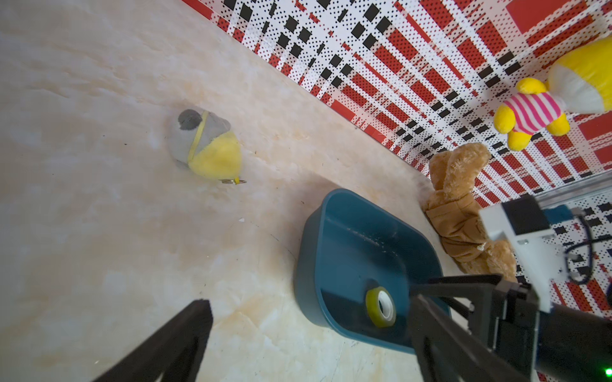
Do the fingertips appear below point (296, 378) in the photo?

No.

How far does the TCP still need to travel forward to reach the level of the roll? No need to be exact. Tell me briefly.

Estimated 150 millimeters.

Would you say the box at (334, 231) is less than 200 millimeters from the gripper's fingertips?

no

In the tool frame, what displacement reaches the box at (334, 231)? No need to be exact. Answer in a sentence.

Move 39 millimeters to the right, 121 millimeters down and 209 millimeters forward.

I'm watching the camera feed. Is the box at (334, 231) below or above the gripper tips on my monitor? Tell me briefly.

The box at (334, 231) appears above the gripper tips in the photo.

